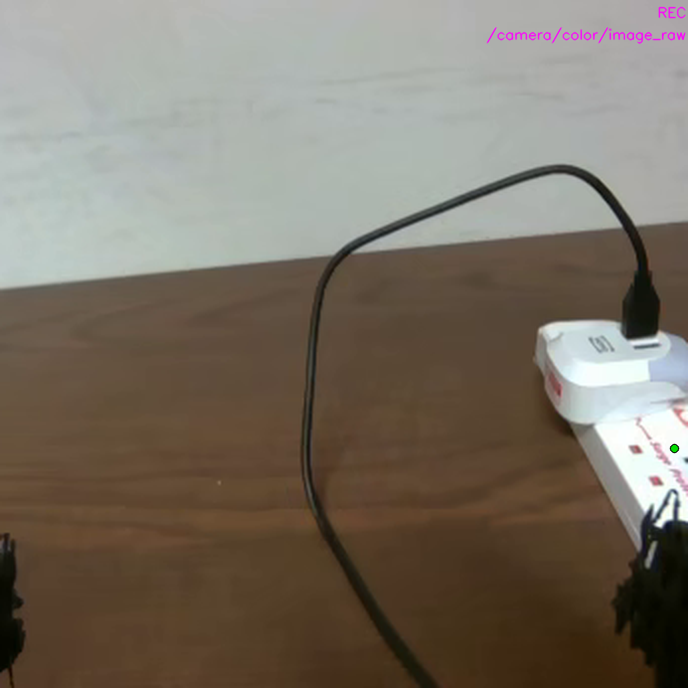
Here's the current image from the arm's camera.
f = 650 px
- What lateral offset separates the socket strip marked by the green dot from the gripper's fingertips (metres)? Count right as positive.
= 0.176
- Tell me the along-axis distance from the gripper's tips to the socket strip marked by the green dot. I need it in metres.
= 0.195
